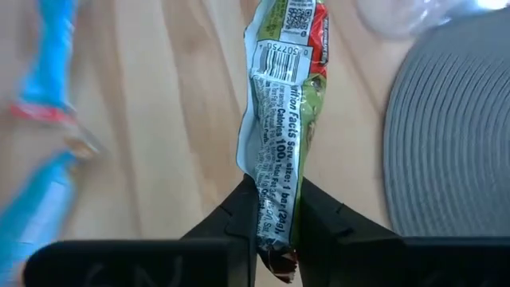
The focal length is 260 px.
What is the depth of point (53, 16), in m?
0.22
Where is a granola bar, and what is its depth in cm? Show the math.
Position in the image: (279, 119)
Edge pixels: (238, 137), (310, 141)
Size in the image = sqrt((310 - 238)**2 + (141 - 137)**2) = 72 px
Real size ~ 2.8 cm
Depth = focal length * real size / size in the image = 260 * 2.8 / 72 = 10.1 cm
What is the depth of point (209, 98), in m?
0.21
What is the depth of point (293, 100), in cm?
9.8
